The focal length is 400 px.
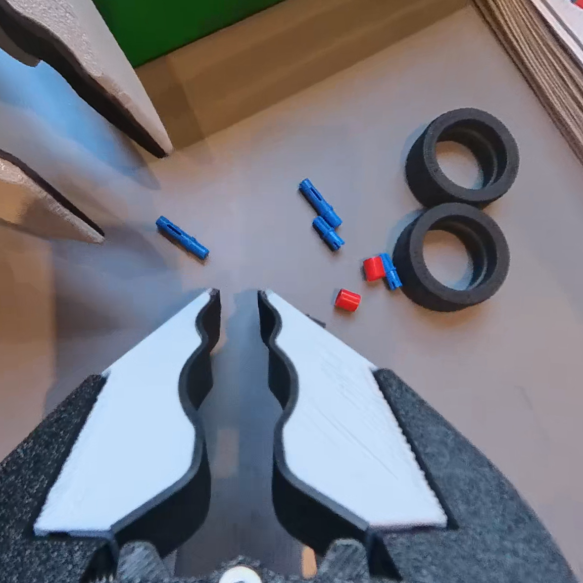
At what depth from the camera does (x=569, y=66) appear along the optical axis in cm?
20.1

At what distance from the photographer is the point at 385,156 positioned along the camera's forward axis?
19.0cm

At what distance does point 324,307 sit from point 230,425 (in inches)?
2.39

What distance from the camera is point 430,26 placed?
21.3 cm

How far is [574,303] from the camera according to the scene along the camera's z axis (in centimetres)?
18.9

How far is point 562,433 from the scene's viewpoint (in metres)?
0.172

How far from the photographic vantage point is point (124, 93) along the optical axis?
103 millimetres

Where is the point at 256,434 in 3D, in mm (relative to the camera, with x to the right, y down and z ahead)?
(-14, 56, 147)

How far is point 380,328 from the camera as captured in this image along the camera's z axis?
16.9 centimetres

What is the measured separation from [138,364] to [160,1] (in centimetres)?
14.0

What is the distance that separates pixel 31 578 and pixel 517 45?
26.2cm

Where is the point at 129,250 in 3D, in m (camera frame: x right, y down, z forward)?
(-0.066, -0.015, 0.156)

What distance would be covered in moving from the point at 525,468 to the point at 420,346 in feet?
0.207

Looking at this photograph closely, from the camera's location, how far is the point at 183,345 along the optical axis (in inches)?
4.00

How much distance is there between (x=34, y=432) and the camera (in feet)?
0.231

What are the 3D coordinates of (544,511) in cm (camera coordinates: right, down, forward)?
(9.8, 8.9, 16.1)
